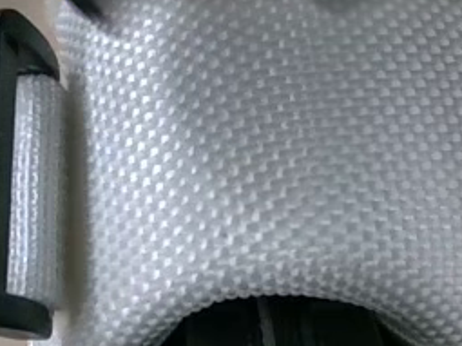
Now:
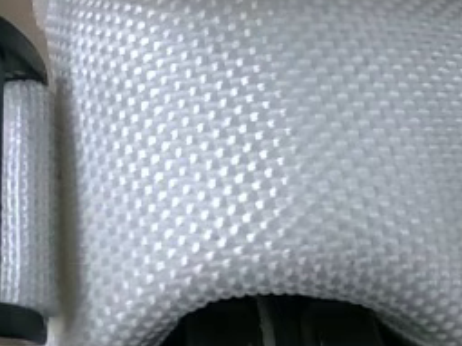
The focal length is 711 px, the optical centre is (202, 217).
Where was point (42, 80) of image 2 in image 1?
[54, 75]
